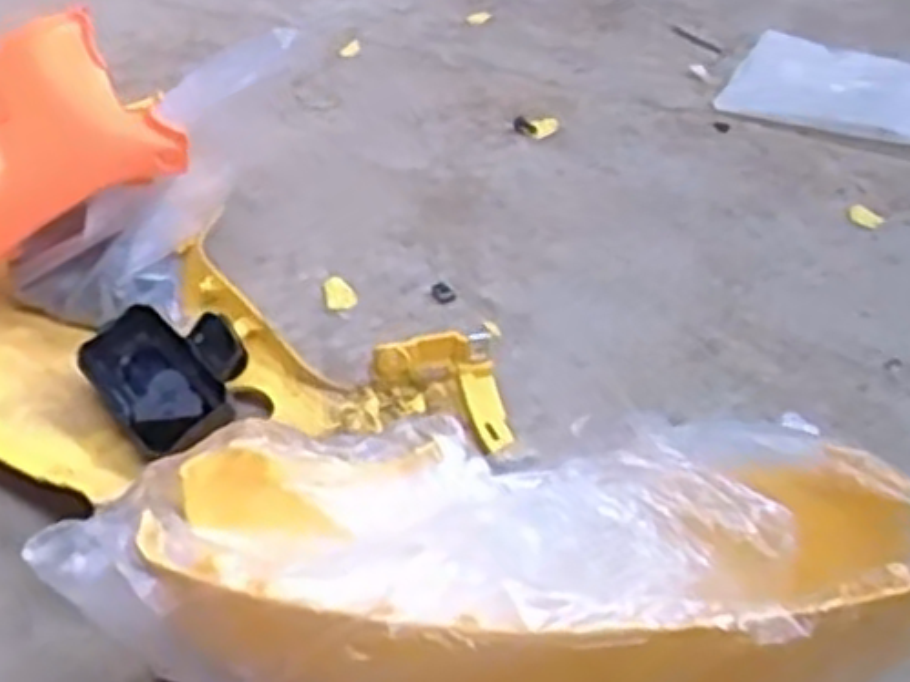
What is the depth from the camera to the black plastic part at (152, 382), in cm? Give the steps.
Edges: (126, 309), (215, 431)
Real size across the view: about 8.3 cm
Apparent size = sqrt((215 - 126)^2 + (431 - 309)^2) = 151 px
Focal length: about 1180 px
Distance = focal length * real size / apparent size = 1180 * 8.3 / 151 = 64.9 cm
